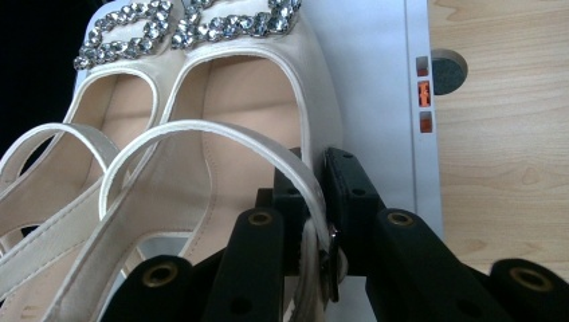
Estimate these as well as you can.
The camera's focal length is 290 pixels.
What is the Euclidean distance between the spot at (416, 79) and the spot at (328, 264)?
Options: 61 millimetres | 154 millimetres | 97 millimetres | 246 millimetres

97 millimetres

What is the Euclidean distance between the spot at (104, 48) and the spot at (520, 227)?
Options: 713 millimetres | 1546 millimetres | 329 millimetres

329 millimetres

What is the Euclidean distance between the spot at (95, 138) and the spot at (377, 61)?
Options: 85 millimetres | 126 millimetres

126 millimetres

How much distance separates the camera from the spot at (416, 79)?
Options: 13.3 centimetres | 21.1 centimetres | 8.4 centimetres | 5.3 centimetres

13.3 centimetres

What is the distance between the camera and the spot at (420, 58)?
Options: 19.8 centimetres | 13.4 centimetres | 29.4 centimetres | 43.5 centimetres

13.4 centimetres

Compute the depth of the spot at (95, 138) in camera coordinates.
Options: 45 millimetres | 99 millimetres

99 millimetres

